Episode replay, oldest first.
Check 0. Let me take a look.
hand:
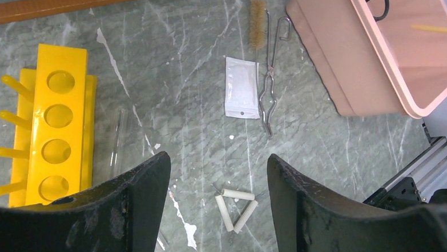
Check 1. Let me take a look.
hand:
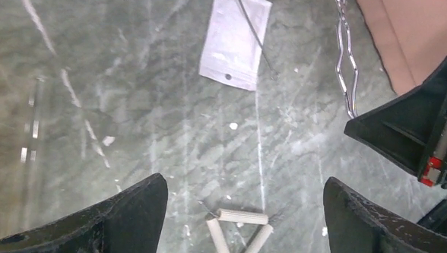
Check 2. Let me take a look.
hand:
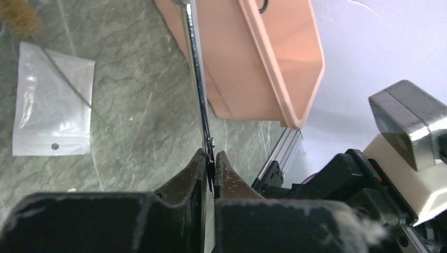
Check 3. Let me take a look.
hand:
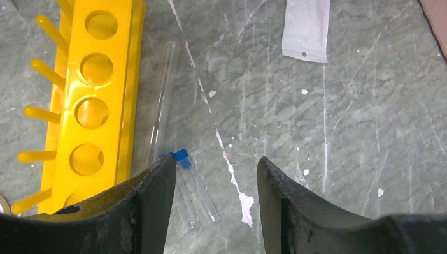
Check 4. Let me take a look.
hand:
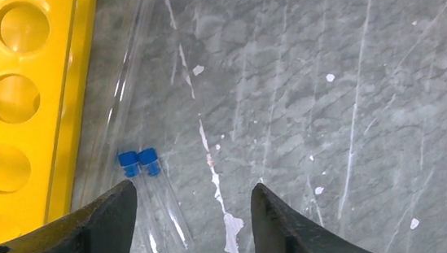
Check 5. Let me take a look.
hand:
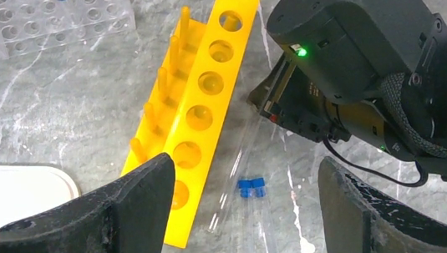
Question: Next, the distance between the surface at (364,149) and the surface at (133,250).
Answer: 35.5 centimetres

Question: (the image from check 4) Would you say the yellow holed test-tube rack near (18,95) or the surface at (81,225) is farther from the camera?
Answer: the yellow holed test-tube rack near (18,95)

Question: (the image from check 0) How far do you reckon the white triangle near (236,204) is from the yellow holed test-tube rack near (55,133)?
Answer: 25.3 centimetres

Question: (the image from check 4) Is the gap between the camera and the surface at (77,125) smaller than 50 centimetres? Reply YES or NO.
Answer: YES

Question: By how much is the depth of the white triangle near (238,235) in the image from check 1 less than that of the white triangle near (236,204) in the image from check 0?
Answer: 5.6 centimetres

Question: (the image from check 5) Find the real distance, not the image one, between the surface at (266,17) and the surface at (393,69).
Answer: 28.6 centimetres

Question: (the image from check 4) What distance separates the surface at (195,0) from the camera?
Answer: 26.6 centimetres

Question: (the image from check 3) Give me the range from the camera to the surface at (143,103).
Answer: 28.5 centimetres

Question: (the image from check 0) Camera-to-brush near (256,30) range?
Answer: 43.1 centimetres

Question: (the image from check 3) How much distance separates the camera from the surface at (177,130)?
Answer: 29.1 centimetres

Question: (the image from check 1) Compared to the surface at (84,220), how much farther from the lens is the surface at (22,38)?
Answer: 16.7 centimetres

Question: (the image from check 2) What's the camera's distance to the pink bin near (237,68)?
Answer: 28.7 centimetres

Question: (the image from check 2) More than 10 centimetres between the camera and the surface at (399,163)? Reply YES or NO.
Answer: YES

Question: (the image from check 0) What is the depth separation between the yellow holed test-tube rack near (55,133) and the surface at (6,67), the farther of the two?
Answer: 6.9 centimetres

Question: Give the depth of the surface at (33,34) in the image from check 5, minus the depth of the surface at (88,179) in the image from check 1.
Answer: 10.1 centimetres

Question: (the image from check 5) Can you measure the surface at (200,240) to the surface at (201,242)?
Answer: 0.2 centimetres

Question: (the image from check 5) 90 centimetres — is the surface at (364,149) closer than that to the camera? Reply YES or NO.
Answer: YES

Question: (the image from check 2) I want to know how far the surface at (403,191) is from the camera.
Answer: 14.2 centimetres

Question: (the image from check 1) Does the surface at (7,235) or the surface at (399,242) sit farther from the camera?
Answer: the surface at (7,235)

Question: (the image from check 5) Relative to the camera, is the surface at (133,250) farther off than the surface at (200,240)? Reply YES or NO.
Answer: NO

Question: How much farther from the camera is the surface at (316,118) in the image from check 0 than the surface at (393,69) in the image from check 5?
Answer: 28.3 centimetres

